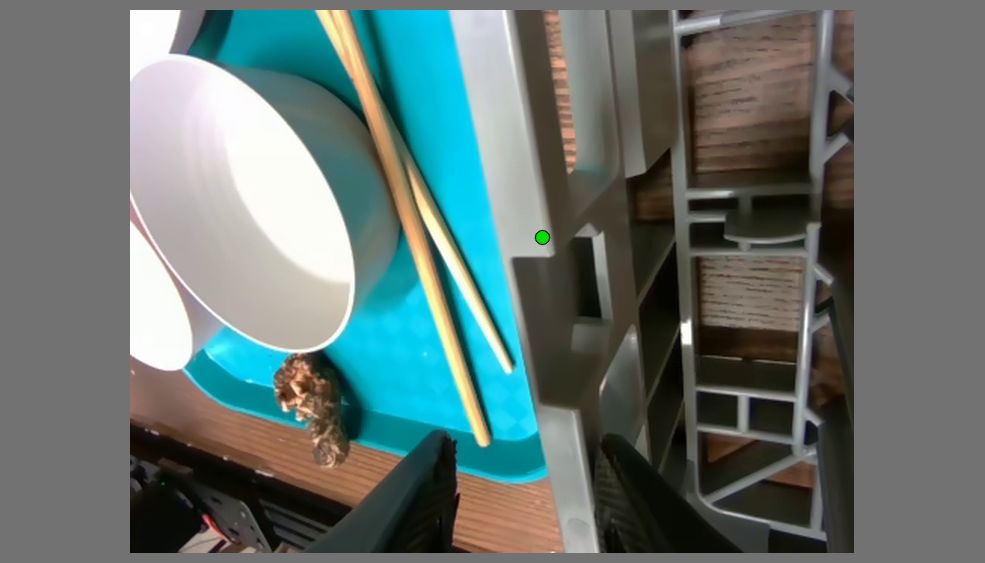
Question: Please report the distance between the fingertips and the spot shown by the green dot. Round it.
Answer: 0.05 m.

